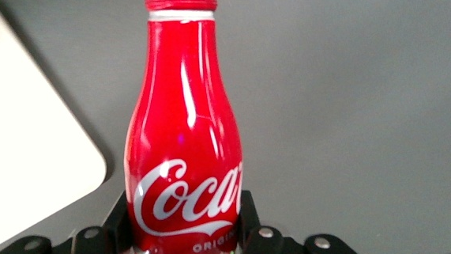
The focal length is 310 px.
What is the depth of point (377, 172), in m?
0.40
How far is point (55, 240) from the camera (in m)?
0.40
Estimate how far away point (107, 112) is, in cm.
36.1
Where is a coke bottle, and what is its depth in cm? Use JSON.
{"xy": [183, 152], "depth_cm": 10.9}
